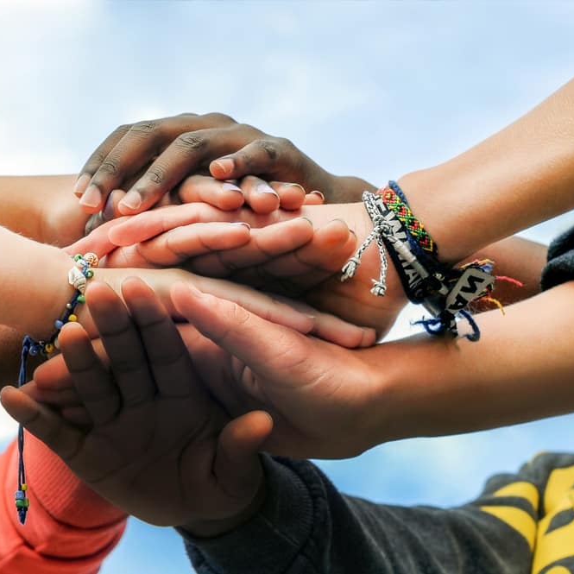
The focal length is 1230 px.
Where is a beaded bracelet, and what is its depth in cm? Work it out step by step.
Position in the image: (44, 351)
Endpoints: (21, 522), (80, 255)
Apparent size = sqrt((80 - 21)^2 + (522 - 255)^2) = 273 px
Physical size ≈ 15.0 cm
Distance from the camera = focal length * physical size / apparent size = 1230 * 15.0 / 273 = 67.6 cm
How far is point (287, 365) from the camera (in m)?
0.64
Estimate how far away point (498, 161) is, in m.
0.67
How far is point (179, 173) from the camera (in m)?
0.71
